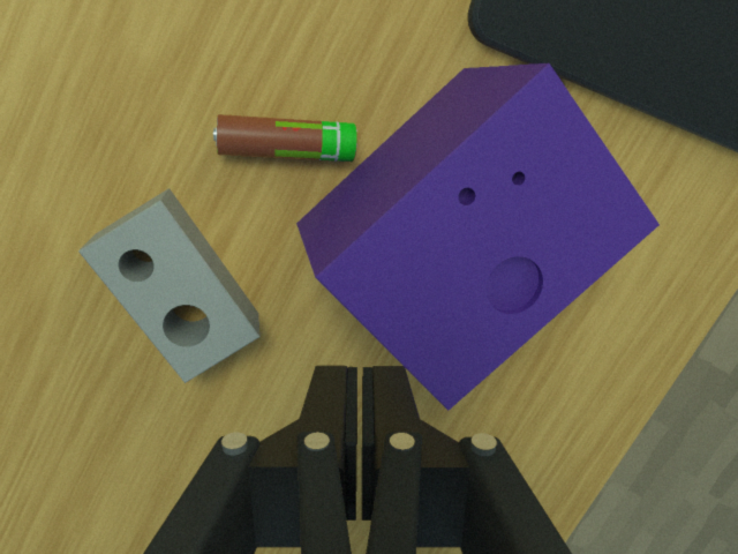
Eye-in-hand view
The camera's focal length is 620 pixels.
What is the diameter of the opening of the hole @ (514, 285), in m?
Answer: 0.019 metres
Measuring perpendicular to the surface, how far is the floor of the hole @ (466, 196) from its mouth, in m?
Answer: 0.006 metres
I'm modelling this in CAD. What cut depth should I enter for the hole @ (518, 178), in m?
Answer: 0.006 metres
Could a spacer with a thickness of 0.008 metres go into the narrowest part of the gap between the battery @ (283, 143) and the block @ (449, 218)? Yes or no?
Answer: no
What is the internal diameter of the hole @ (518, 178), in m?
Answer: 0.004 metres
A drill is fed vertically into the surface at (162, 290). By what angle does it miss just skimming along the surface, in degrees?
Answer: 90°
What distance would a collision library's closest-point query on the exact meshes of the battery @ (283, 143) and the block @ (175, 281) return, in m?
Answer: 0.023 metres
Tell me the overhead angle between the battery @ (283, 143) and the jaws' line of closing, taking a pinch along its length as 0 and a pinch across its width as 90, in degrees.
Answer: 4°
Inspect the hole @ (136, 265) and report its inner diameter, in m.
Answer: 0.012 metres
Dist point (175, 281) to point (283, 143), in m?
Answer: 0.062 metres
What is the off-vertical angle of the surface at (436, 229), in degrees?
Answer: 90°
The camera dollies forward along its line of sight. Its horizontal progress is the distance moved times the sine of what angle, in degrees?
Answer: 20°
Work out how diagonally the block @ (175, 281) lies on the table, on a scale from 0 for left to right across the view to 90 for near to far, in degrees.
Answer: 60°
